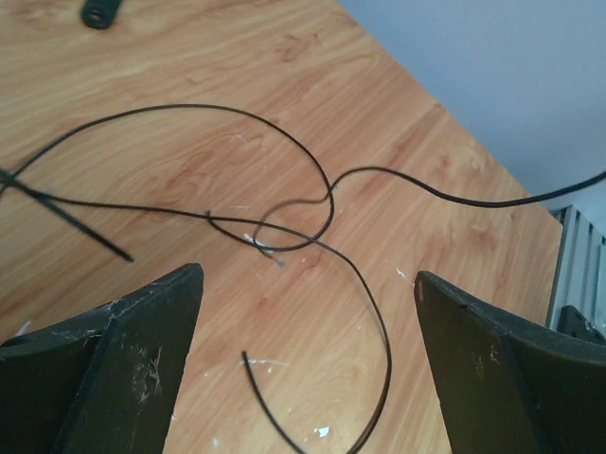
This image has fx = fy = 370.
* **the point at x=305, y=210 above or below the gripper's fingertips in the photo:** above
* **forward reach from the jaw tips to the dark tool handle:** 26.0 cm
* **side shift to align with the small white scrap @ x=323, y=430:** right by 1.1 cm
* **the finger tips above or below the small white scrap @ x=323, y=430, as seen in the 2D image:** above
